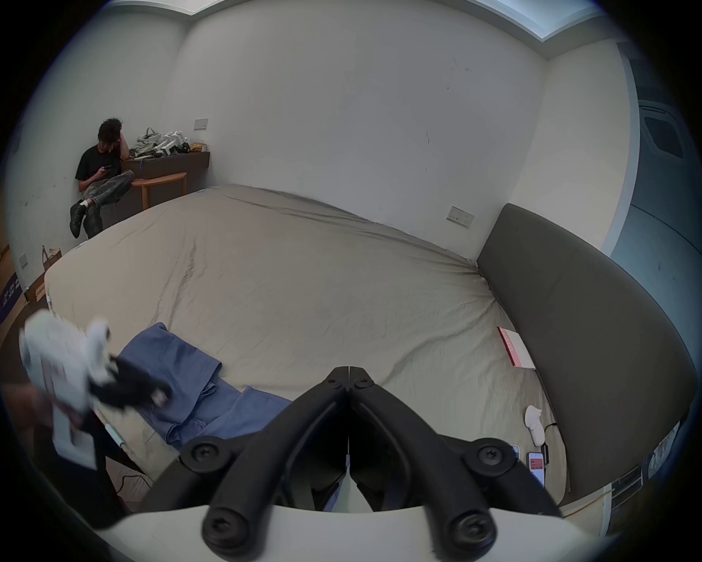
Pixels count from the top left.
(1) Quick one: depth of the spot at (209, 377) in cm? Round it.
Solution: 30 cm
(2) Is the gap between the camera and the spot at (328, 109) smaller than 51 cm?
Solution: no
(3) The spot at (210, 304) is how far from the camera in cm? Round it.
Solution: 44 cm
